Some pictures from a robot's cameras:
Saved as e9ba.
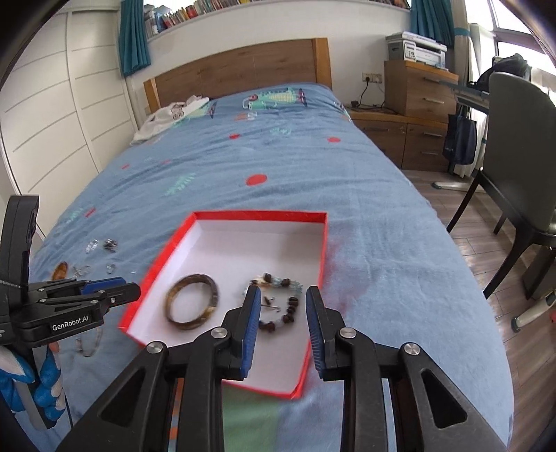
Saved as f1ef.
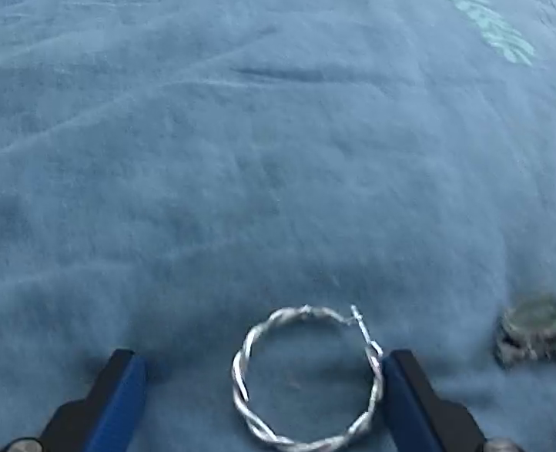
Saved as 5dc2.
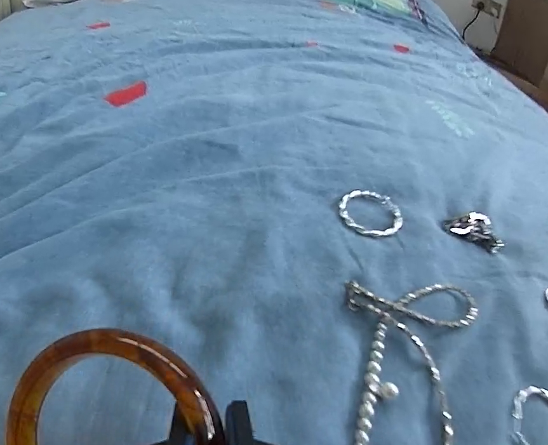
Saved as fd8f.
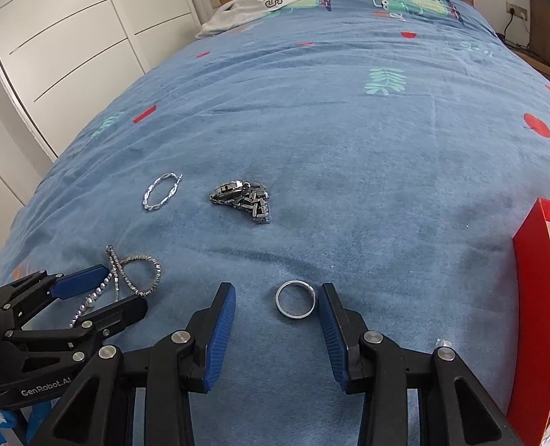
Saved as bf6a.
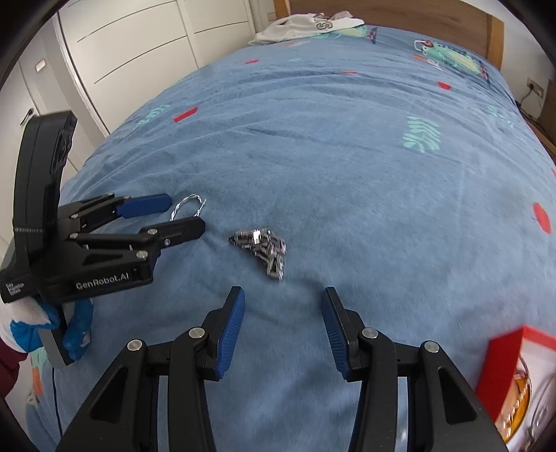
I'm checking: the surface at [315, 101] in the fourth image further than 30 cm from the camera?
No
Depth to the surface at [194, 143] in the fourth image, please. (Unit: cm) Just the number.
22.5
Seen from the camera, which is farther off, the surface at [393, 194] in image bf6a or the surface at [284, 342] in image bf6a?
surface at [393, 194] in image bf6a
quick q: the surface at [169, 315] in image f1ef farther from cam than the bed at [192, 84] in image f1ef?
No
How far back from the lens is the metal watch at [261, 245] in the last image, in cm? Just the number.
13.6
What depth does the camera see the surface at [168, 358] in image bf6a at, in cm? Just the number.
6.3
